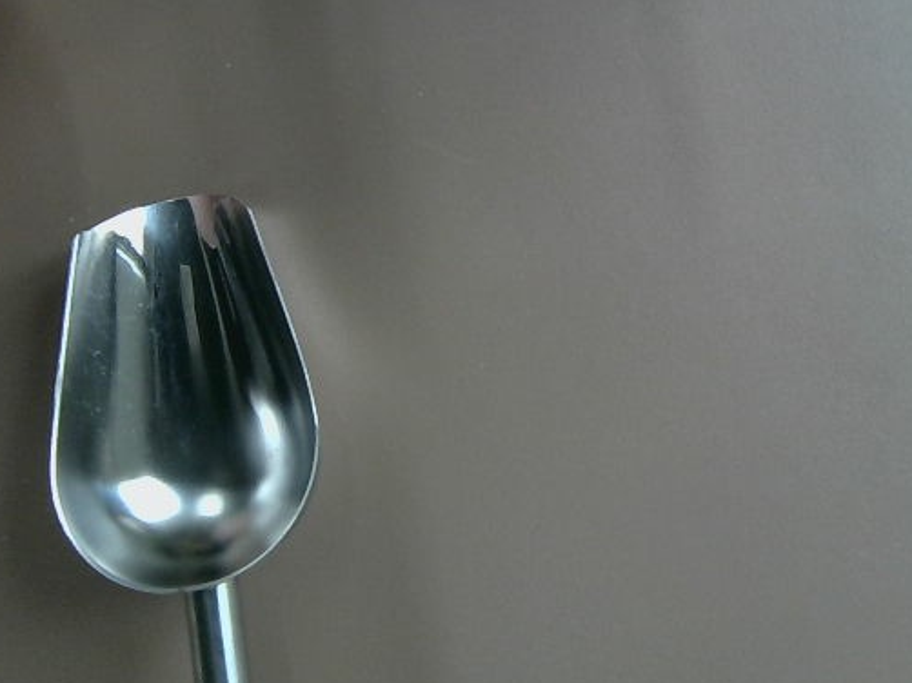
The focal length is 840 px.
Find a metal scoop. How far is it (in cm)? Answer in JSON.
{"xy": [186, 416], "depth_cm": 32.2}
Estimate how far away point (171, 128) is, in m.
0.351
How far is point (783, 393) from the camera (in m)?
0.353
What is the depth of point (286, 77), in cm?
35.3
